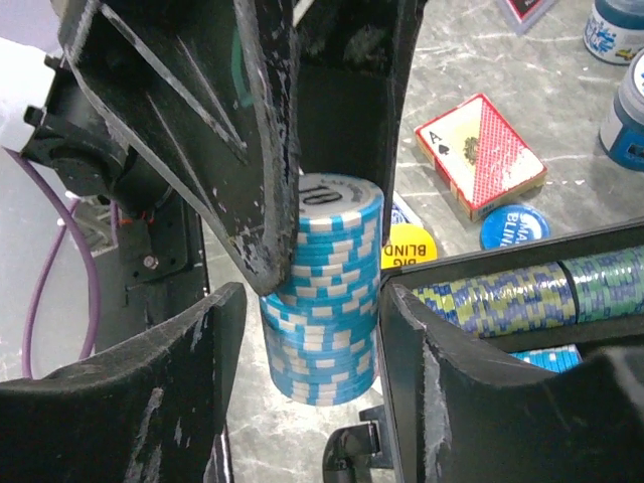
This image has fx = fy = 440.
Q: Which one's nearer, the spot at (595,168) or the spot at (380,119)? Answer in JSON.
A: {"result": "spot at (380,119)"}
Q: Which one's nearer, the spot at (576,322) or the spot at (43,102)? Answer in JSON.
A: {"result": "spot at (576,322)"}
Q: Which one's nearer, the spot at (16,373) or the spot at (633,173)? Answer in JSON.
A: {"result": "spot at (633,173)"}
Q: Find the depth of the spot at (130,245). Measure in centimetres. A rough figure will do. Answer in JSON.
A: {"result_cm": 43}
